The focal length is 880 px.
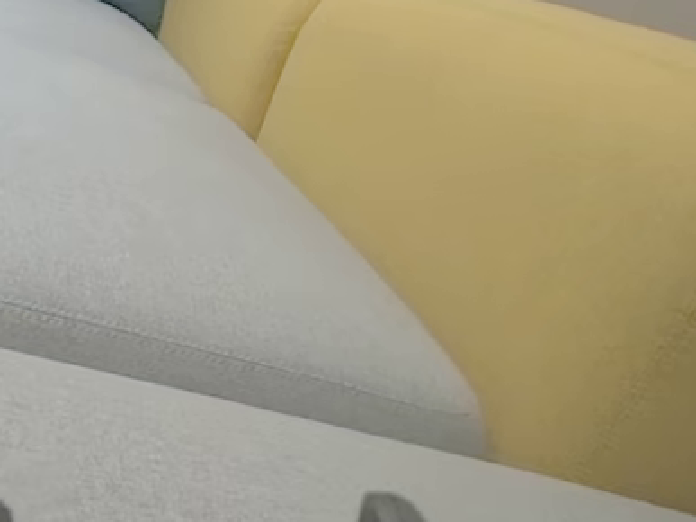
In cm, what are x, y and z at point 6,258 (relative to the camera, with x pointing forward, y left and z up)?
(62.7, 24.8, 0.6)

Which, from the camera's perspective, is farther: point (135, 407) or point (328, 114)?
point (328, 114)

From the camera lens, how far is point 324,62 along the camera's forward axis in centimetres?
154.1

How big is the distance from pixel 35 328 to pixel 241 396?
6.66 inches

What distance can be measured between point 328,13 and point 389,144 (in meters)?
0.46

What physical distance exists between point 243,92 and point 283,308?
1167 mm

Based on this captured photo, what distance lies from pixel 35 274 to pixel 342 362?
25.6cm

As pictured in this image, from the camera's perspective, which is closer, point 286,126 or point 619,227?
point 619,227

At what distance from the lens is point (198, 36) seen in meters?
2.29

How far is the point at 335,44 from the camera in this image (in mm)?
1524

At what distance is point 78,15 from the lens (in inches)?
80.81

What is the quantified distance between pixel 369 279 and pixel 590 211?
0.23 m

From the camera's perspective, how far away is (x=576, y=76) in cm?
97.1

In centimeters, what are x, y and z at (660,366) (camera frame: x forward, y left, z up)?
(76.6, -25.0, -8.8)

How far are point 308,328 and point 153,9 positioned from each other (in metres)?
2.23

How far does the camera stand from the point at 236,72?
1922mm

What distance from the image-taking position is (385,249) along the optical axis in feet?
3.79

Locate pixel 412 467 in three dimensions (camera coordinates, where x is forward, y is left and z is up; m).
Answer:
(0.508, -0.038, -0.117)

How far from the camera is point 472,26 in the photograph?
1.20 m

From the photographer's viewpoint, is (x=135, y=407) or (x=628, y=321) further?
(x=628, y=321)

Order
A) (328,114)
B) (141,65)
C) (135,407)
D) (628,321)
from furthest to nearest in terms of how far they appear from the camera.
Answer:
(141,65) → (328,114) → (628,321) → (135,407)

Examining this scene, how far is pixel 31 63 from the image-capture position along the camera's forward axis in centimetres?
127.2

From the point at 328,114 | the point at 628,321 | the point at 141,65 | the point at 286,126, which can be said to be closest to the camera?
the point at 628,321
